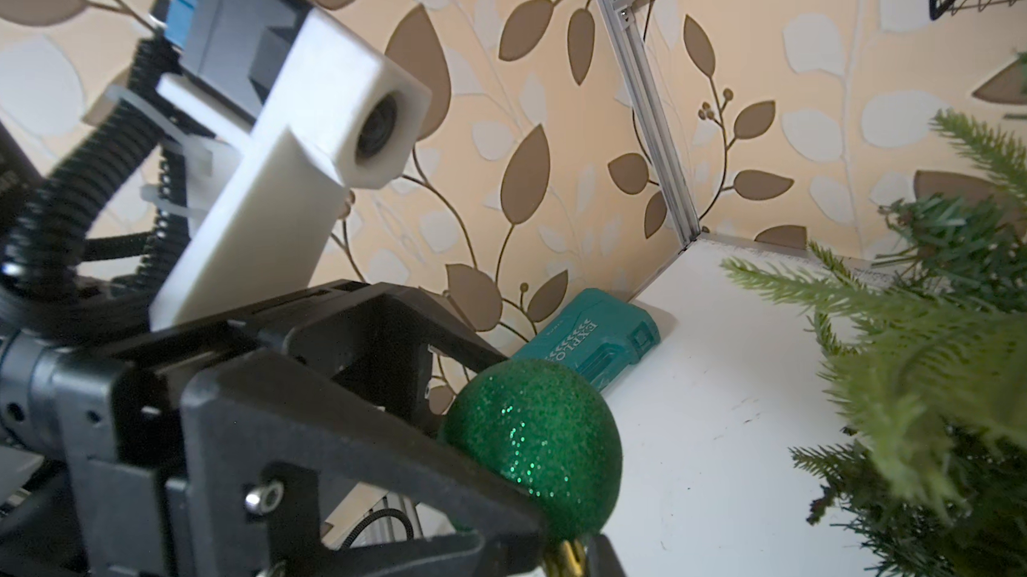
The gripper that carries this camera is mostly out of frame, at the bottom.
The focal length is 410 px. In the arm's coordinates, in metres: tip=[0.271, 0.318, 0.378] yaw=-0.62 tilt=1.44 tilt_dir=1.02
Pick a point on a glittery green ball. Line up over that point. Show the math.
Glittery green ball: pixel (535, 443)
Spot straight below the gripper: below the image
Gap right in the image ≈ 0.001 m
Gap up in the image ≈ 0.029 m
Image right, in the arm's axes = (cos(yaw), sin(yaw)) = (cos(-0.62), sin(-0.62)) = (0.814, -0.581)
Image up, in the arm's axes = (-sin(yaw), cos(yaw)) = (0.581, 0.814)
Move = gap right × image right + gap up × image up = 0.001 × (0.814, -0.581) + 0.029 × (0.581, 0.814) = (0.018, 0.023) m
Goal = tip + move = (0.271, 0.318) + (0.018, 0.023) = (0.289, 0.341) m
Length of the move = √(0.018² + 0.023²) = 0.029 m
Already lined up (within 0.02 m)? 0.029 ≥ 0.02, so no
